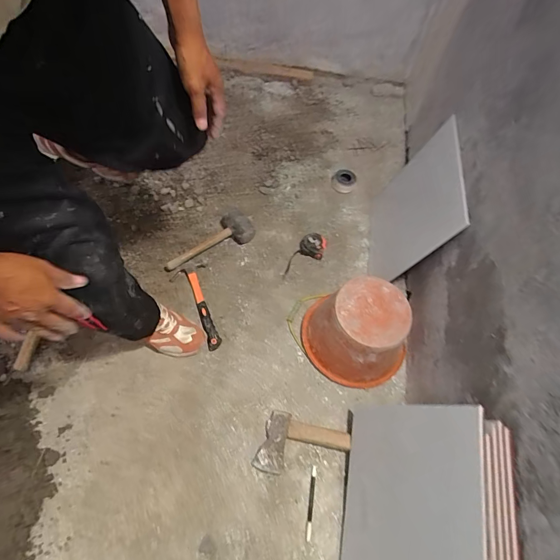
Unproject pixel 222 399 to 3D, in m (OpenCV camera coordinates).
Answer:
(-0.150, 0.308, 0.926)

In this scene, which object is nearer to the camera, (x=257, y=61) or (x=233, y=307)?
(x=233, y=307)

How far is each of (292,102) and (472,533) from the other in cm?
159.5

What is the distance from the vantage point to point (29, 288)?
445 millimetres

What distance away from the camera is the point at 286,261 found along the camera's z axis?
1.16 m

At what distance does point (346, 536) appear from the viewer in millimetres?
801

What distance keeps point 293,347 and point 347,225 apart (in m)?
0.48

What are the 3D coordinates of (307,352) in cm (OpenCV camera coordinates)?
(7.6, 20.4, 100.8)

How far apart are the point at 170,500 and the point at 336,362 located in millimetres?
504

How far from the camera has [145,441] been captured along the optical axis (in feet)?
2.87

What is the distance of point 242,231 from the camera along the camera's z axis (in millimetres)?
1146

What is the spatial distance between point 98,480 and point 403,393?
780mm

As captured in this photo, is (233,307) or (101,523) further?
(233,307)

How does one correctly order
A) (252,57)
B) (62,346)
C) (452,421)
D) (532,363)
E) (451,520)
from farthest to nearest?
(252,57)
(62,346)
(452,421)
(451,520)
(532,363)

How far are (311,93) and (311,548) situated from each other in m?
1.71

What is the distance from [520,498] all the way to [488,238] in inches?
16.98

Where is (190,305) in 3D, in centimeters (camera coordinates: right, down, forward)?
(-26.7, 7.7, 107.3)

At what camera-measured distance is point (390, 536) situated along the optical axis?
30.51 inches

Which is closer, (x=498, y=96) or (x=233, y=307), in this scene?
(x=498, y=96)

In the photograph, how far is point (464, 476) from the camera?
749mm

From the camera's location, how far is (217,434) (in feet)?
2.91

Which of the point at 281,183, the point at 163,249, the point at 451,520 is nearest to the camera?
the point at 451,520

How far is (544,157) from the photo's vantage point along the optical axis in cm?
57.9
